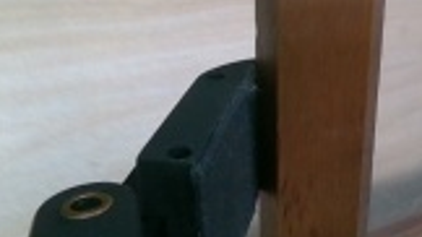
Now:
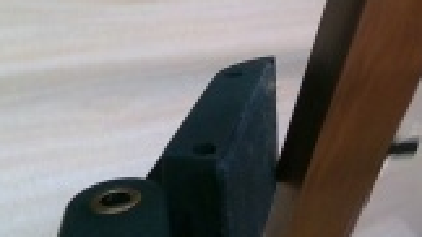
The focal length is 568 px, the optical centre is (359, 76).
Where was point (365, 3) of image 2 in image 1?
moved
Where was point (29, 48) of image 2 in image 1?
out of view
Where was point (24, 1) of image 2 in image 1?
out of view
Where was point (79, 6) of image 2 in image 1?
out of view
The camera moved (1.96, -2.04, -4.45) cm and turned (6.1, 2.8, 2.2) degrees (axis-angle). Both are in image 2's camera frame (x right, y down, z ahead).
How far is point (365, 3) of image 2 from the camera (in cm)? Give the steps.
Match in image 1: it moved, so can't triangulate
Depth by eye ≈ 7.7 cm
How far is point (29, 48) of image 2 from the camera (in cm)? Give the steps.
Match in image 1: out of view, so can't triangulate
Depth by eye ≈ 24.4 cm
